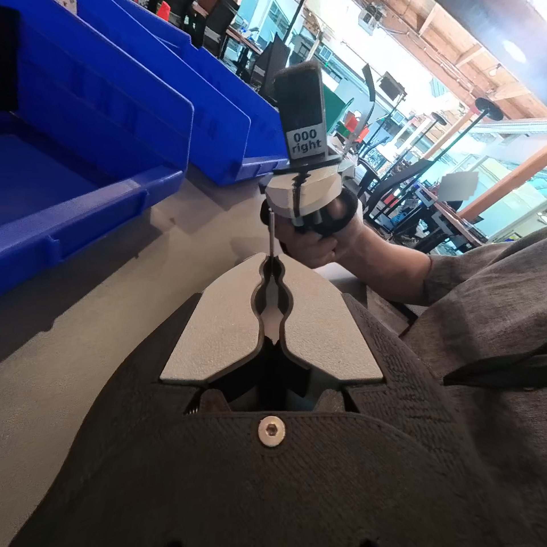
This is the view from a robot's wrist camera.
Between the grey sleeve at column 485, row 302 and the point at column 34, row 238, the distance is 38.6 cm.
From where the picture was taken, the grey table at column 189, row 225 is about 25.2 cm away.
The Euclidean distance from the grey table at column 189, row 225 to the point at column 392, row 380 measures 24.1 cm.
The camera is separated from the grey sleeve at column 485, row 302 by 26.0 cm.
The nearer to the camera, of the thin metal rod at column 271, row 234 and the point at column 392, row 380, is the point at column 392, row 380.
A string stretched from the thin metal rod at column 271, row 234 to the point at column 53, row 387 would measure 14.4 cm.
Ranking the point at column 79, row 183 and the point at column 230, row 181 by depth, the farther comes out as the point at column 230, row 181.
